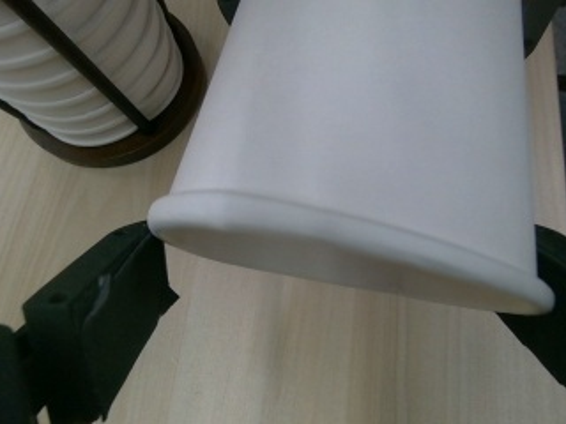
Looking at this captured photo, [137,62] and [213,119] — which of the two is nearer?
[213,119]

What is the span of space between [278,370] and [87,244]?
11.9cm

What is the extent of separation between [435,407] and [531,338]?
4.81 inches

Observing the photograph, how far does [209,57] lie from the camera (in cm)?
23.6

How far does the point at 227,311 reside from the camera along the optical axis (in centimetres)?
19.3

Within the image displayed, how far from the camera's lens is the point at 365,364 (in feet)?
0.600

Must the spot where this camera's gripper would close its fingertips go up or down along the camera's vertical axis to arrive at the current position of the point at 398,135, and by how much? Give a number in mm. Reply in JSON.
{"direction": "up", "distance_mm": 19}

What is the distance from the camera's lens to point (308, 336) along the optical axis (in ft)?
0.616

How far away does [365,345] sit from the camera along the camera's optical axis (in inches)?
7.29

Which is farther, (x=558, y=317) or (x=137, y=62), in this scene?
(x=137, y=62)

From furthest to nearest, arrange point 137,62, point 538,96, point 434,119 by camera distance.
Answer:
point 538,96, point 137,62, point 434,119

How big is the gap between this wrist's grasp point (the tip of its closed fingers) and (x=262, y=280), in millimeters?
90

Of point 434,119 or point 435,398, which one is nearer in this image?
point 434,119

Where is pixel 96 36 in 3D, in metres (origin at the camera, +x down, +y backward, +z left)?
(-0.068, -0.149, 0.072)

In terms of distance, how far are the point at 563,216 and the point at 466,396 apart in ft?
0.337

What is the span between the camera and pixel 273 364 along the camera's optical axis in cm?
18.5

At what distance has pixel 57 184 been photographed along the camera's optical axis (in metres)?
0.216

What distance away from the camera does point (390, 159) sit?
0.056 m

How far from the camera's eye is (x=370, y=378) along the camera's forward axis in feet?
0.593

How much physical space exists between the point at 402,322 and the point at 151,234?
0.146 m

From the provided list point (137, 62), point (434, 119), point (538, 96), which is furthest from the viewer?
point (538, 96)

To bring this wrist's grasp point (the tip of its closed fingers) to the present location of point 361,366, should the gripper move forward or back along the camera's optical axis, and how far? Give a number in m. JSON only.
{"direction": "forward", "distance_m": 0.069}

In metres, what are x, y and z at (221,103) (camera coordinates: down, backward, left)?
(-0.019, -0.066, 0.010)

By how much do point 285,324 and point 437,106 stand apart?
0.151 meters

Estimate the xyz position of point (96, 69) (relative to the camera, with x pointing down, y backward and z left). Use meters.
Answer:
(-0.057, -0.153, 0.074)

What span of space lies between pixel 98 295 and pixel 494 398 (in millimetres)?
185

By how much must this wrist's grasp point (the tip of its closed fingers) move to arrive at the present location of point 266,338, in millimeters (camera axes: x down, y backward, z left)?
(55, -75, 20)
